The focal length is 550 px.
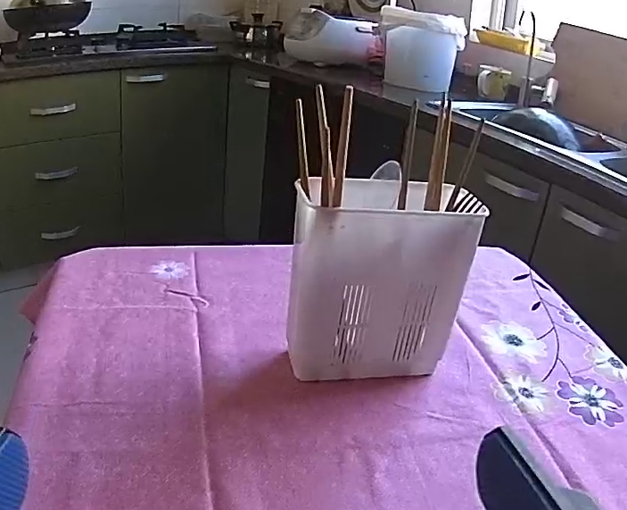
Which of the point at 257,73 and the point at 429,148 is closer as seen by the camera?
the point at 429,148

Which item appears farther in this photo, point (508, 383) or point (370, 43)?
point (370, 43)

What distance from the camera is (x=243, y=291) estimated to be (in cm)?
56.9

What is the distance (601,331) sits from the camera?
888 mm

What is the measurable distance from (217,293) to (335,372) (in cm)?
17.1

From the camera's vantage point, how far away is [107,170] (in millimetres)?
1776

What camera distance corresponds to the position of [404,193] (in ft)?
1.46

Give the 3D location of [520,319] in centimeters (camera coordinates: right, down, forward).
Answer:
(23.2, 6.9, 58.0)

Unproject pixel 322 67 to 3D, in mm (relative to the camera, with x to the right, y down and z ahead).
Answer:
(36, -581, 1641)

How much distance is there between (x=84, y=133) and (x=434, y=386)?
156.3 centimetres

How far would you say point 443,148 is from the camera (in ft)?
1.45

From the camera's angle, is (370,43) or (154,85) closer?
(370,43)

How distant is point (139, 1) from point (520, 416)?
221.5cm

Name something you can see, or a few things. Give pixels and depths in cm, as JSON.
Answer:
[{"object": "dark fork", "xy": [470, 206], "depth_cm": 43.1}, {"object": "purple flowered tablecloth", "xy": [219, 501], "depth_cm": 32.8}, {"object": "white slotted utensil holder", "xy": [386, 300], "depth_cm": 42.2}]

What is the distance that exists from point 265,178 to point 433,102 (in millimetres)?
715

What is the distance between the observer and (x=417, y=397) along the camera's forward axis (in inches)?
17.64

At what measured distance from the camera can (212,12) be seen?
2269mm

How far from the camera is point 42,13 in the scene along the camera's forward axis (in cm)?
154.7
